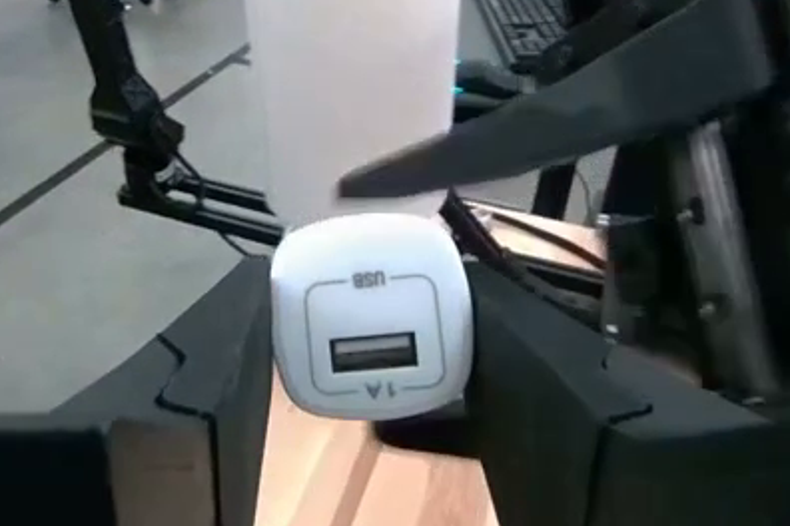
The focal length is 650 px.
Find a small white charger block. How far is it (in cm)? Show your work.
Location: (368, 337)
Endpoints: (372, 214), (372, 419)
Apparent span = 419 - 214 = 205 px
Real span: about 3.0 cm
Distance from the camera = focal length * real span / apparent span = 650 * 3.0 / 205 = 9.5 cm
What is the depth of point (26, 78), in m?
3.463
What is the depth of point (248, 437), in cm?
7.8
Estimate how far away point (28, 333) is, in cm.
187.2
